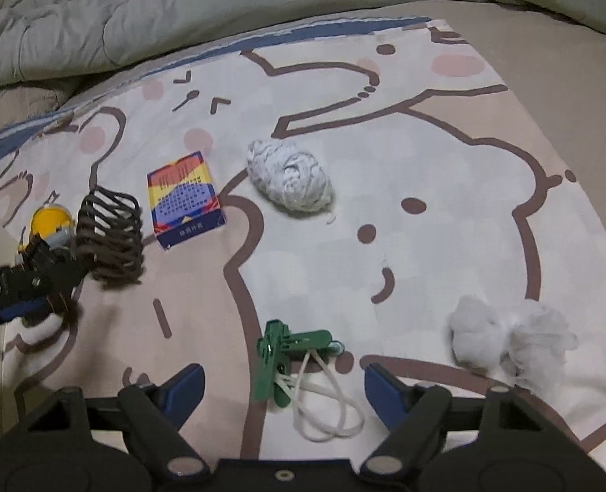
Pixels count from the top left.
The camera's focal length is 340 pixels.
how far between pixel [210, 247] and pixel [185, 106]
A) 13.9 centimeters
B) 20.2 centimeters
B
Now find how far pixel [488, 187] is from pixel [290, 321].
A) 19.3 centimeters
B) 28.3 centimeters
A
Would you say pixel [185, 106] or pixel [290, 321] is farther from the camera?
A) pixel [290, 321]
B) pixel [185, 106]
B
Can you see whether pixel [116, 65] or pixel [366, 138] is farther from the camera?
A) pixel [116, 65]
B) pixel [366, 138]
A
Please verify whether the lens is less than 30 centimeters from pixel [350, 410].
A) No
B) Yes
B
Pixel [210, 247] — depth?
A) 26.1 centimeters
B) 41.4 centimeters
A
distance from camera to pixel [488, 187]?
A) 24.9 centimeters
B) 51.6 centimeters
A
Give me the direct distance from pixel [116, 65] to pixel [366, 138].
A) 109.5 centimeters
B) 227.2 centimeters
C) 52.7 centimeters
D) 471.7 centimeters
C
